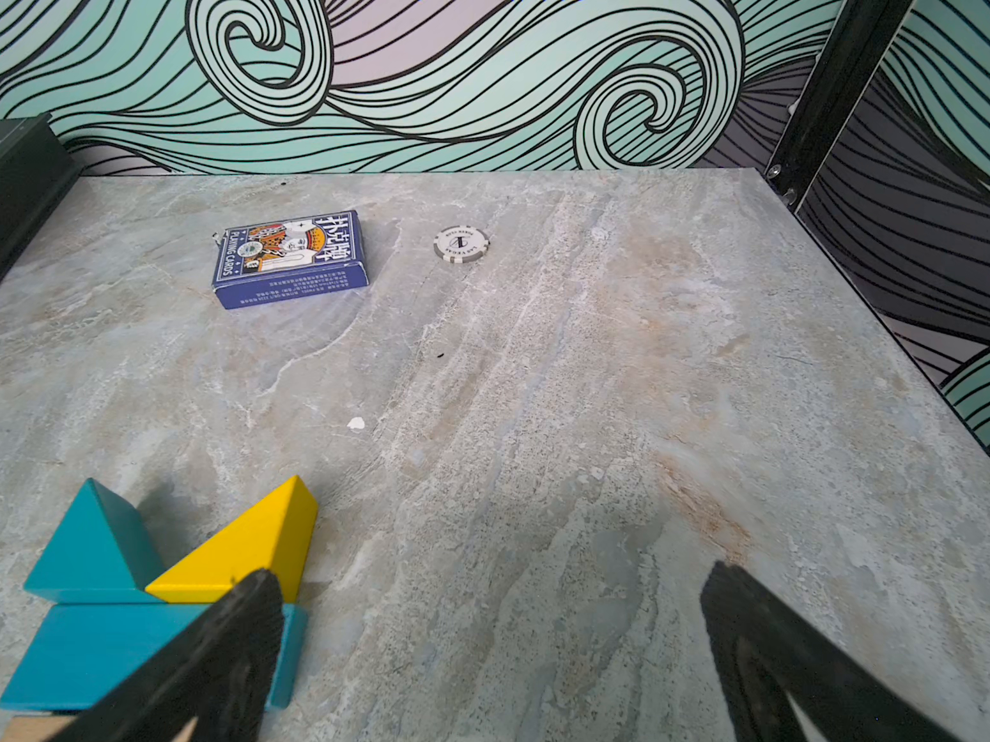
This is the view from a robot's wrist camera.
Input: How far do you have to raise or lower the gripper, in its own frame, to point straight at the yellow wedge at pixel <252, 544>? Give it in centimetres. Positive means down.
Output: 3.5
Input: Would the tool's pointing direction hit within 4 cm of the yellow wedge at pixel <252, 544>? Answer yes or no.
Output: no
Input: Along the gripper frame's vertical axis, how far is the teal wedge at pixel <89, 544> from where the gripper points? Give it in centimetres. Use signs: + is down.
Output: 3.3
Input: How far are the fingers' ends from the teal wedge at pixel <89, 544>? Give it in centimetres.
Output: 15.8
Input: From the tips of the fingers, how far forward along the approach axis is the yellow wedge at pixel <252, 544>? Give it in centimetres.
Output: 5.5
